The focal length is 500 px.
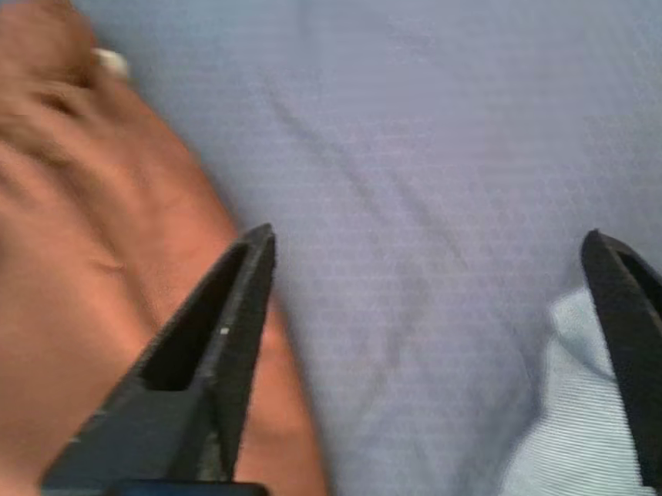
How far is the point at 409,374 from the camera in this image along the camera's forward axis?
7.81 inches

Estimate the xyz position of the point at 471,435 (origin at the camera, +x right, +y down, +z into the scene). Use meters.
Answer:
(0.055, 0.073, 0.187)

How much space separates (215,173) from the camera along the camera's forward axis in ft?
0.781

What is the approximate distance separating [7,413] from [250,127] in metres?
0.165

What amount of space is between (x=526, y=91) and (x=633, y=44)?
0.159 feet

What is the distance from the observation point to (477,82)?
8.28 inches

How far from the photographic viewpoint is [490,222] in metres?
0.199

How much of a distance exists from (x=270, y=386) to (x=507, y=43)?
0.179 meters

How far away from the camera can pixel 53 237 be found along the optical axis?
24.3cm

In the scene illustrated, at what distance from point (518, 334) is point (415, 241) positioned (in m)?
0.056

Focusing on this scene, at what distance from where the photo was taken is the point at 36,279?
242 mm

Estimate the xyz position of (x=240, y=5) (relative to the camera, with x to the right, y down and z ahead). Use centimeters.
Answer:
(-4.3, -11.8, 24.6)

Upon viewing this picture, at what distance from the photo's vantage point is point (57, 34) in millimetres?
234

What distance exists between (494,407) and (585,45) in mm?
157

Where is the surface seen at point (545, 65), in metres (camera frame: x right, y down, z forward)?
(0.093, -0.079, 0.203)

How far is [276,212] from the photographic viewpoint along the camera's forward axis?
224 millimetres

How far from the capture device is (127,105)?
0.235 m

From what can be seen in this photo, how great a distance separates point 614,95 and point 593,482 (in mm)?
153
